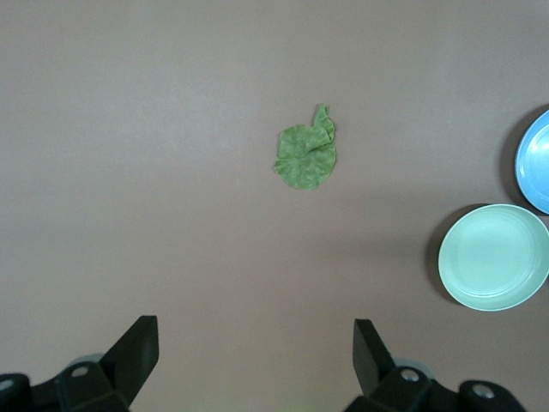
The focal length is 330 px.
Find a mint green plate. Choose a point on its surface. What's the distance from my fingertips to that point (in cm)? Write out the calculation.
Where the fingertips would meet: pixel (256, 335), depth: about 16.4 cm
Mint green plate: pixel (494, 251), depth: about 60.0 cm
Ahead = object depth - fingertip depth = 60.0 - 16.4 = 43.6 cm
Right of the fingertips: about 40.6 cm
Down from the fingertips: about 1.3 cm
Straight-line distance = sqrt(ahead^2 + right^2 + down^2) = sqrt(43.6^2 + 40.6^2 + 1.3^2) = 59.6 cm
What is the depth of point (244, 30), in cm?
56.2
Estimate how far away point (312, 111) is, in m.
0.58
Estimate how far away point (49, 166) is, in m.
0.61
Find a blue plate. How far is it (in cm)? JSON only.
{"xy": [533, 154], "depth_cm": 57.1}
